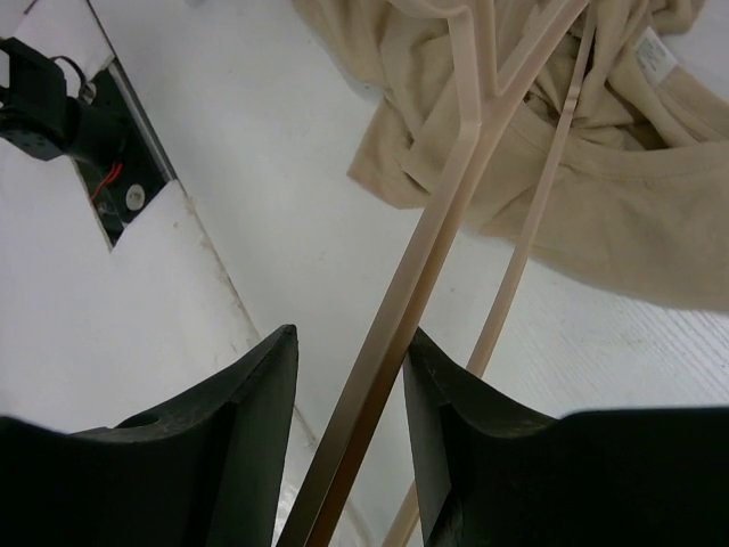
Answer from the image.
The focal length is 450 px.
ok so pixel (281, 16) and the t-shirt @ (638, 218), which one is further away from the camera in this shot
pixel (281, 16)
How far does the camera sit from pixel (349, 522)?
0.369 m
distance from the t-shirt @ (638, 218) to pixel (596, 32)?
0.130 m
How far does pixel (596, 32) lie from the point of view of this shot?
0.294 m
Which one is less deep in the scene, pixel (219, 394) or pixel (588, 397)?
pixel (219, 394)
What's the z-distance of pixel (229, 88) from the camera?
0.466 m
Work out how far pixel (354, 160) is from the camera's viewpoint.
0.391 m
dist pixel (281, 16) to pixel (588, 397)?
0.436 m
